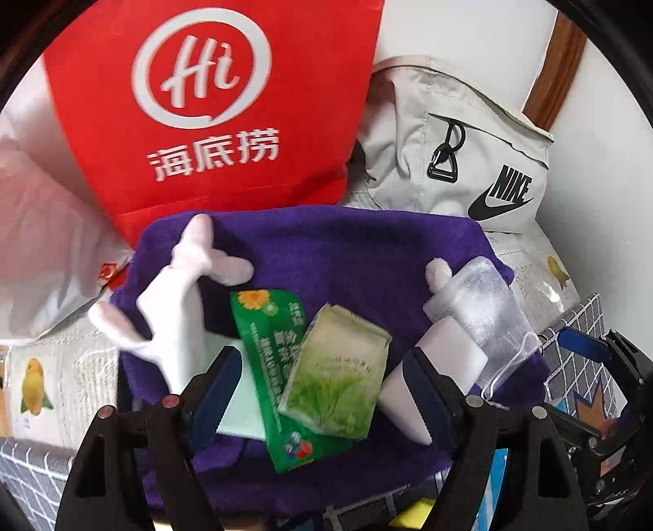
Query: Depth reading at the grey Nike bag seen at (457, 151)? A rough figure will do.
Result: I'd estimate 19 cm.
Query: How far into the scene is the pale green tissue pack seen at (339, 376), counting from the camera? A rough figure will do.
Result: 14 cm from the camera.
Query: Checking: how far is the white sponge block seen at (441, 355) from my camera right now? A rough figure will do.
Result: I'd estimate 15 cm.
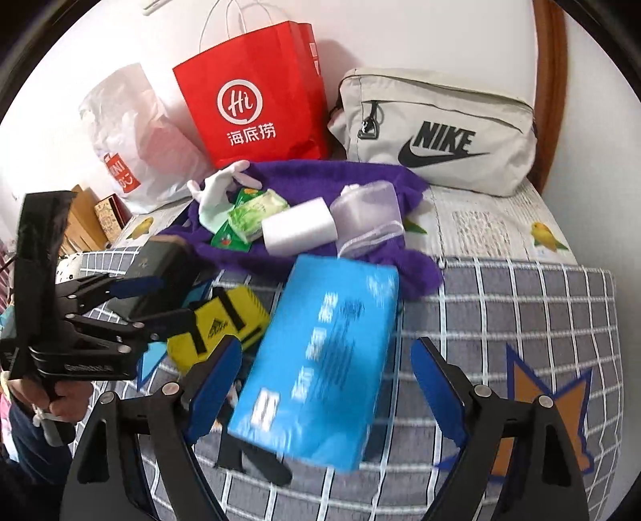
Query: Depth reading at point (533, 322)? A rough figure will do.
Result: I'd estimate 18 cm.
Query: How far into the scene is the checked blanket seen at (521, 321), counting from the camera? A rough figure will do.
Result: 19 cm from the camera.
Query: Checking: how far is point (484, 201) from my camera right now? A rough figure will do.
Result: I'd estimate 31 cm.
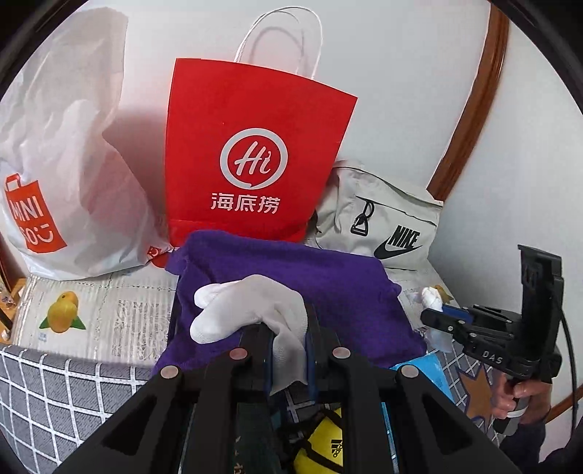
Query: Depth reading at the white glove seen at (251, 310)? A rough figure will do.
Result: I'd estimate 10 cm.
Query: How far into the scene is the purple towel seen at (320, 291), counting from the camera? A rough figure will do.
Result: 34 cm from the camera.
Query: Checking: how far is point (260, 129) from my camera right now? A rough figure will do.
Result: I'd estimate 23 cm.
